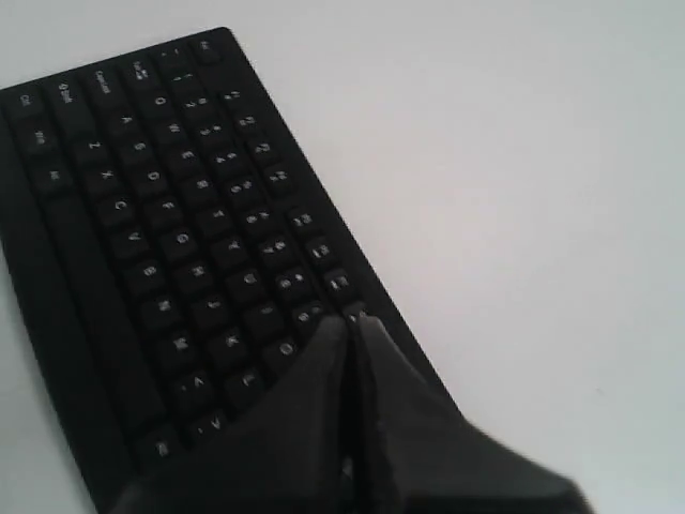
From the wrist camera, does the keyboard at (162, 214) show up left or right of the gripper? left
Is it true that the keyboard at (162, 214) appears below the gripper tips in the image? no
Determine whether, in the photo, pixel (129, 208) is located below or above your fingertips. above
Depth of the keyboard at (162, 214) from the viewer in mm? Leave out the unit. 256
